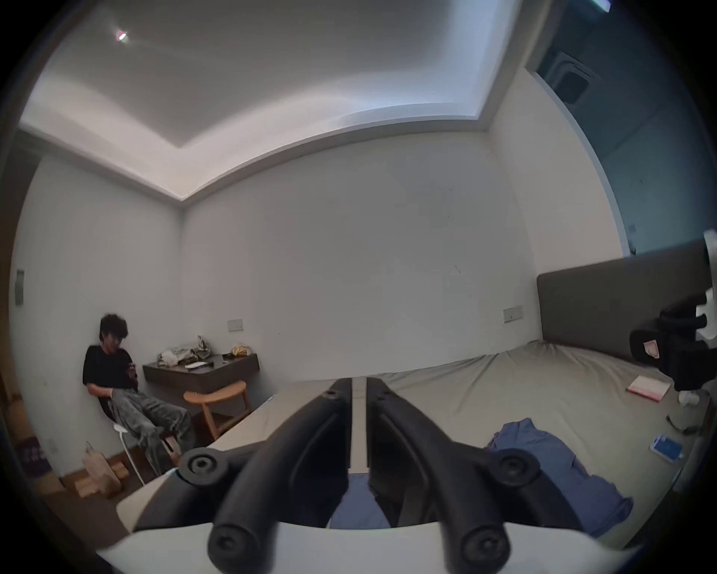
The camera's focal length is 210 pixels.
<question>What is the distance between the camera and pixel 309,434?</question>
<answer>62 millimeters</answer>
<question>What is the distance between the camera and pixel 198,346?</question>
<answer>1434 millimeters</answer>
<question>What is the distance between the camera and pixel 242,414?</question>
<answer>1128 millimeters</answer>
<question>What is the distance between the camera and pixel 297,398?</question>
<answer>1155 millimeters</answer>
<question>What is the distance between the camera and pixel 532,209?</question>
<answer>1162 millimeters</answer>
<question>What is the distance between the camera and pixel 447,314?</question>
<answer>1360 millimeters</answer>
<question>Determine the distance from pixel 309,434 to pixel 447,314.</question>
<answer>1444 millimeters</answer>
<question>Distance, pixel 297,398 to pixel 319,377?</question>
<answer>324 millimeters</answer>
